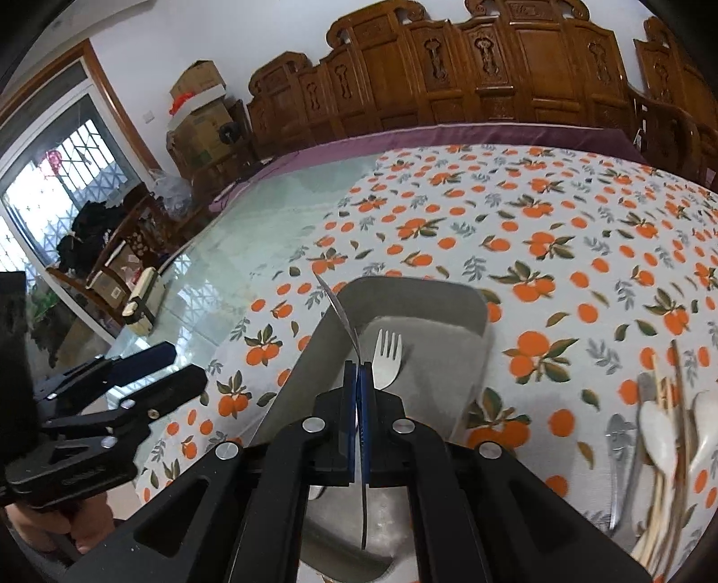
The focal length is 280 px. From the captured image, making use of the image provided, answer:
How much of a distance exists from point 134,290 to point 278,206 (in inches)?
15.35

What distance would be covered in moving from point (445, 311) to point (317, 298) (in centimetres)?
15.9

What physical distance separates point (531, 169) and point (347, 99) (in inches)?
45.75

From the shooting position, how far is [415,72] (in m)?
0.861

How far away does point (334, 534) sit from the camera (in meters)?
0.147

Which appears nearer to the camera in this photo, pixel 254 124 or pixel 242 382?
pixel 242 382

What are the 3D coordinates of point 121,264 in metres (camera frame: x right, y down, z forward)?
(-1.265, -0.206, 1.069)

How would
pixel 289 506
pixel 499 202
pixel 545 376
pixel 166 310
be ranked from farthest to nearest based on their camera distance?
pixel 166 310
pixel 499 202
pixel 545 376
pixel 289 506

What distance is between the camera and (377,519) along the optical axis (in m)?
0.147

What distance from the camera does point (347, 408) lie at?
88 mm

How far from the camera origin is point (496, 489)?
4.9 cm

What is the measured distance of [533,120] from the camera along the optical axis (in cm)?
72.9

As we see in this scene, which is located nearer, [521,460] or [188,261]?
[521,460]

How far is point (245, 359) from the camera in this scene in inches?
11.75

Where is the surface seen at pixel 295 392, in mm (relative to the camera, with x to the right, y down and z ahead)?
(-46, 68, 197)

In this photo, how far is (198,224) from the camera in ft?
5.081

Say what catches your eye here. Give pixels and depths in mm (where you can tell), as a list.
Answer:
- white fork [387,357]: 220 mm
- grey tray [413,280]: 210 mm
- metal spoon [337,305]

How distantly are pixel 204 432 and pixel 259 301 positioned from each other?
188 millimetres
